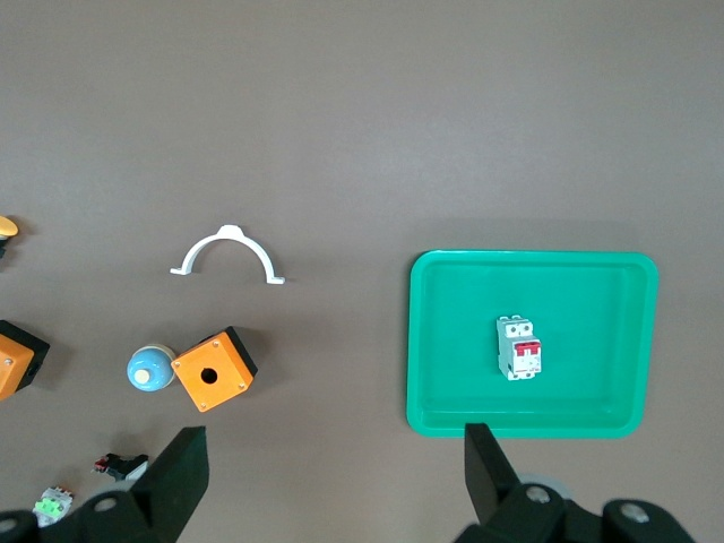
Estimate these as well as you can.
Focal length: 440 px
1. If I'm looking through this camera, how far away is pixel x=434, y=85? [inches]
Estimated at 22 inches.
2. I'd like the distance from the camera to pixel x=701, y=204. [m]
0.59 metres, roughly.
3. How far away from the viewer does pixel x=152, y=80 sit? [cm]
Maybe 56 centimetres.
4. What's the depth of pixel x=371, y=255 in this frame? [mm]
600 millimetres or so.
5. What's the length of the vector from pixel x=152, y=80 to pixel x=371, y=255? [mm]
It's about 365 millimetres.
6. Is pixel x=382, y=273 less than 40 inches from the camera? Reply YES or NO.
YES
